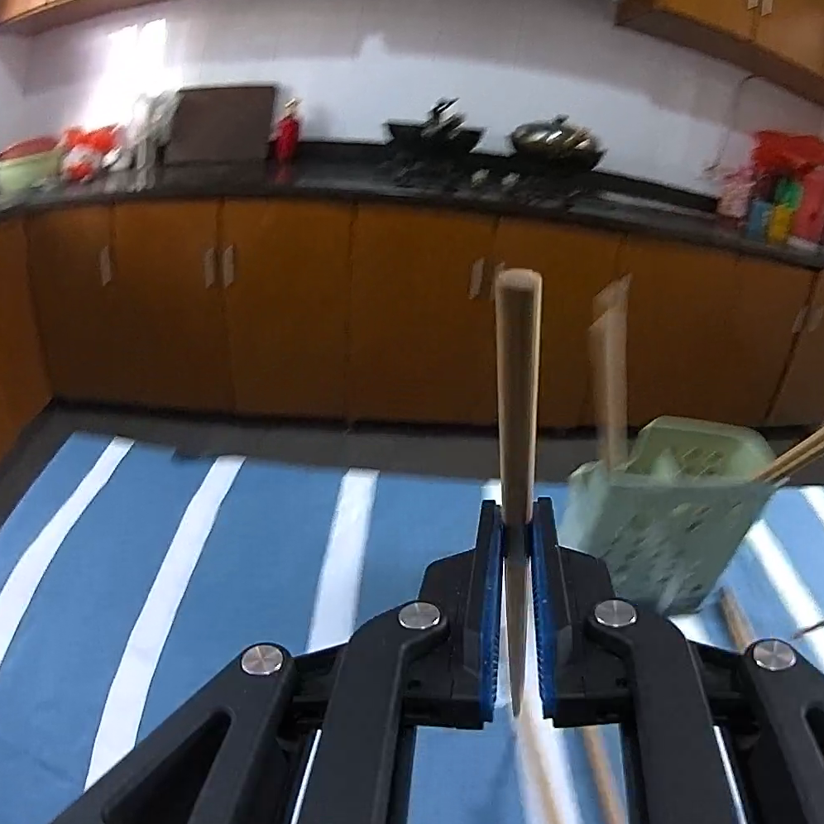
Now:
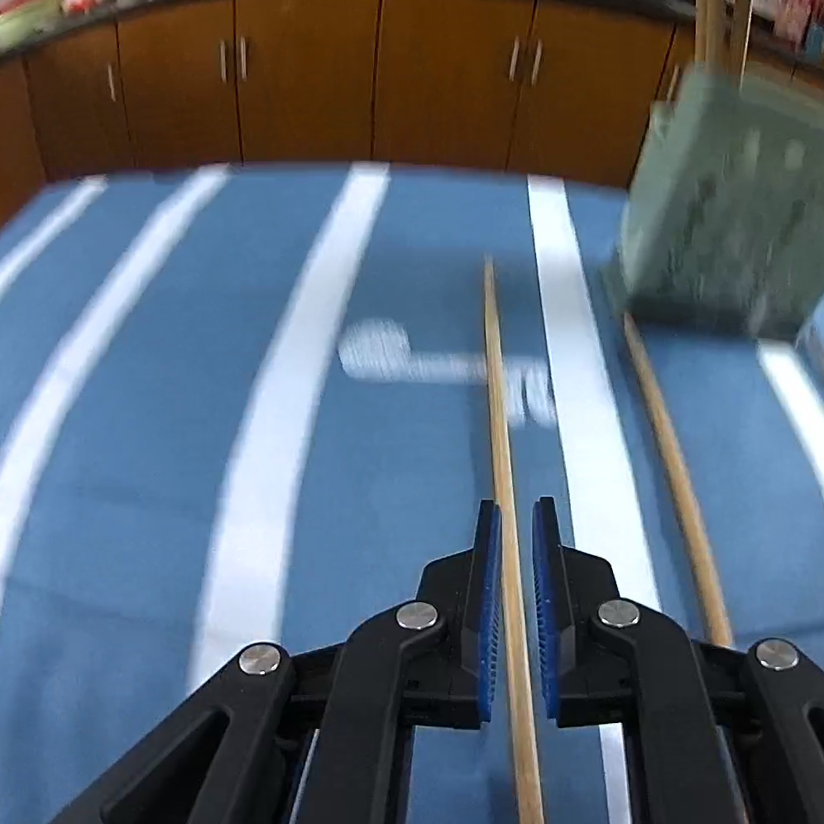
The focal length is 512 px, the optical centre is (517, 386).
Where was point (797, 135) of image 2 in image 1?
[681, 494]
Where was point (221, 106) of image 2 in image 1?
[207, 307]
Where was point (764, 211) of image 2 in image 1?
[658, 542]
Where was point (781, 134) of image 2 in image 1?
[667, 498]
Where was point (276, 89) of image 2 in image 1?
[258, 297]
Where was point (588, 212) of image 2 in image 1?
hidden
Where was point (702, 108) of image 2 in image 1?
[604, 496]
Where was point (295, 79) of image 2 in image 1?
[276, 289]
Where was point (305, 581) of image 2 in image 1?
hidden
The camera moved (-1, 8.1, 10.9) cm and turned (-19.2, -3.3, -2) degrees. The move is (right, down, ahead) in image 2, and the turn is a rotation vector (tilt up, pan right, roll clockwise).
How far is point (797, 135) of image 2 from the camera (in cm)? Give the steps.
Same point in image 1: (681, 494)
Lens distortion: too large to triangulate
Depth by eye ≈ 18.1 cm
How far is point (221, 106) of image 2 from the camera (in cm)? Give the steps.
Same point in image 1: (207, 307)
Lens distortion: too large to triangulate
Depth by eye ≈ 103.0 cm
